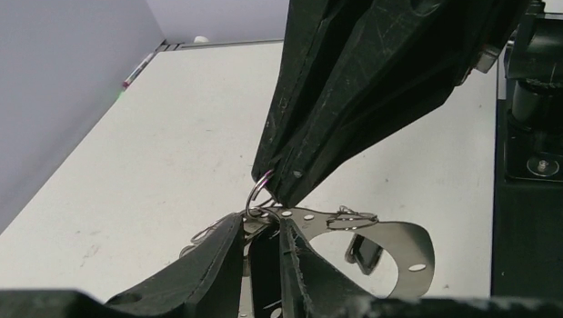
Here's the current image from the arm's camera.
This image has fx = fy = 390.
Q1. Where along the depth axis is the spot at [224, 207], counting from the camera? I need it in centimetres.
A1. 53.2 cm.

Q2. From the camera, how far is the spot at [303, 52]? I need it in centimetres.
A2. 12.3 cm.

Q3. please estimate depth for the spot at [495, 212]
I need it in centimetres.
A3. 42.2 cm.

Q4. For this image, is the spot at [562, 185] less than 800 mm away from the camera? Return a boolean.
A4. True

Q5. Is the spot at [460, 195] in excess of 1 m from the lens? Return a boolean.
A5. False

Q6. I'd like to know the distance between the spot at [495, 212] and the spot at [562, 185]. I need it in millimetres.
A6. 75 mm.

